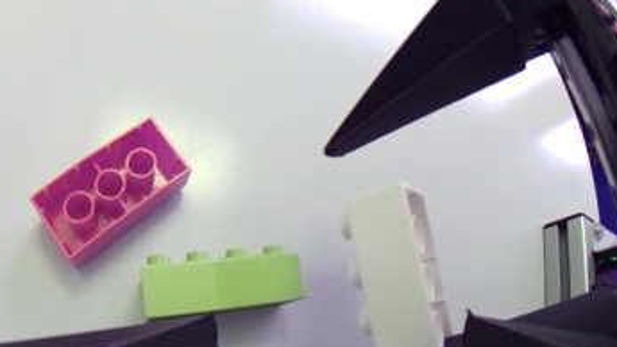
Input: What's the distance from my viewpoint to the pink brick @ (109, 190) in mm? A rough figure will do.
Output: 149
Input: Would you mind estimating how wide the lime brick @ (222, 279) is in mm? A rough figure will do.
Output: 21
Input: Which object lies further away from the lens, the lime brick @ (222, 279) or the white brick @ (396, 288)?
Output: lime brick
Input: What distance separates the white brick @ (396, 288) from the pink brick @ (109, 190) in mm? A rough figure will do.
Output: 120
